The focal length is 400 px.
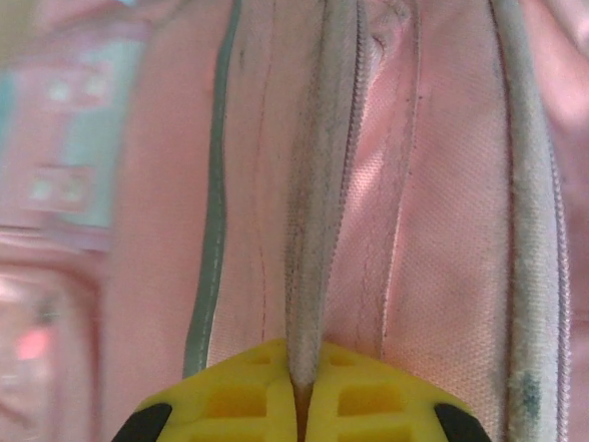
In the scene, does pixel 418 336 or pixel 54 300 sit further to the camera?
pixel 54 300

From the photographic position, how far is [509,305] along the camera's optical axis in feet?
0.27

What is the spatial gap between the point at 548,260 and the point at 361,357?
0.142 ft

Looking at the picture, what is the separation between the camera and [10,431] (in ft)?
0.77

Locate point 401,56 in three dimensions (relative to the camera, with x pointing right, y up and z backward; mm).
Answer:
(28, 43, -104)

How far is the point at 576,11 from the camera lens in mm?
125

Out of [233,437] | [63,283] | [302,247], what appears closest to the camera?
[233,437]

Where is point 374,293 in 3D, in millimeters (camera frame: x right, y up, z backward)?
(19, -17, -93)

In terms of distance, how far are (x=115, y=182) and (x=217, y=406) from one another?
0.17 metres

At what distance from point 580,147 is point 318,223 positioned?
0.10 m

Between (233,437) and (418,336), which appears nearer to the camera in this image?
(233,437)

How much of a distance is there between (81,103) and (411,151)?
211mm

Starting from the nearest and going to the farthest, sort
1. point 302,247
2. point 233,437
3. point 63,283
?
point 233,437 → point 302,247 → point 63,283

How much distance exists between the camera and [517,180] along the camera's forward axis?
0.09 meters

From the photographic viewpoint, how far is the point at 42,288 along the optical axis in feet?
0.74

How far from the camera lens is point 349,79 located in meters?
0.09

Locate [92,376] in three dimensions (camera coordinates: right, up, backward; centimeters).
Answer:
(-10.6, -8.2, -20.5)

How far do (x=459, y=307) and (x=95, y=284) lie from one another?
0.19 metres

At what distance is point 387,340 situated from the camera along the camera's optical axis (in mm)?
89

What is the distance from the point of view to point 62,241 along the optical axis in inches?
8.76

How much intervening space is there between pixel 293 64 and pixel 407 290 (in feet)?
0.20

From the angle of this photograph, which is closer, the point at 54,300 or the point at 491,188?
the point at 491,188

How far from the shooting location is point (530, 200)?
8.4 cm
